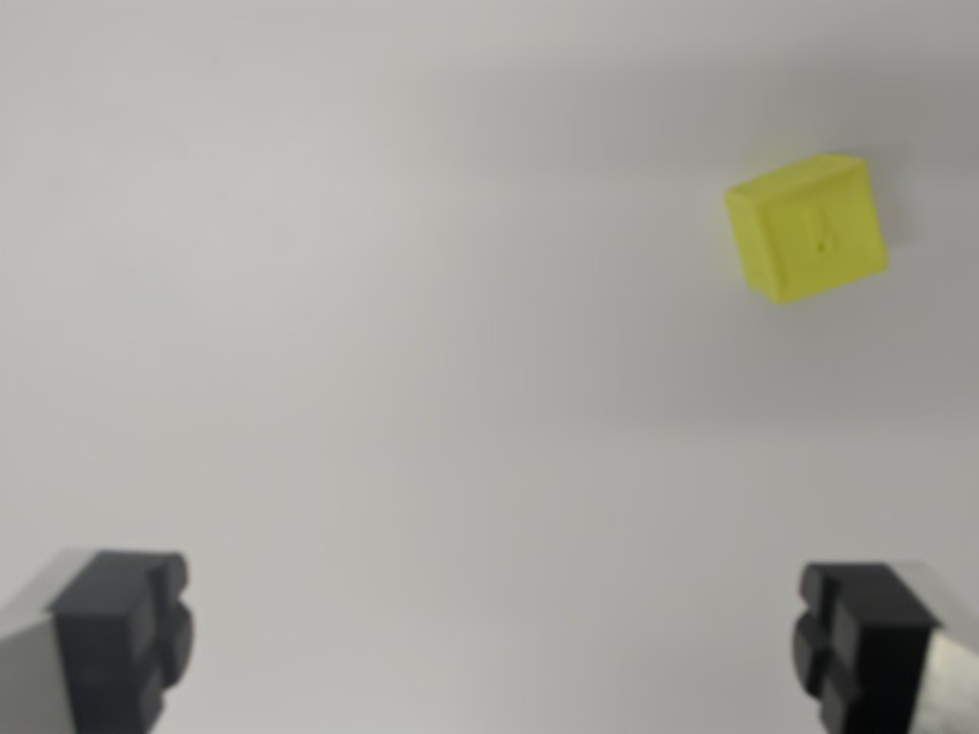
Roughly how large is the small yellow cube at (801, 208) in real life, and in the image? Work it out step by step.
Actual size ~ 6.7 cm
Endpoints: (789, 163), (824, 289)
Apparent size = sqrt((824 - 789)**2 + (289 - 163)**2) = 131 px
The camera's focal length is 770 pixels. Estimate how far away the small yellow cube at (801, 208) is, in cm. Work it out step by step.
Depth = focal length * actual size / apparent size = 770 * 6.7 / 131 = 39.4 cm
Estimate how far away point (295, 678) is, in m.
0.51
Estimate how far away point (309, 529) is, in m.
0.48
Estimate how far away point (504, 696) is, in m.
0.51
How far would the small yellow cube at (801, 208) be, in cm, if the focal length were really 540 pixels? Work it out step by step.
Depth = focal length * actual size / apparent size = 540 * 6.7 / 131 = 27.6 cm
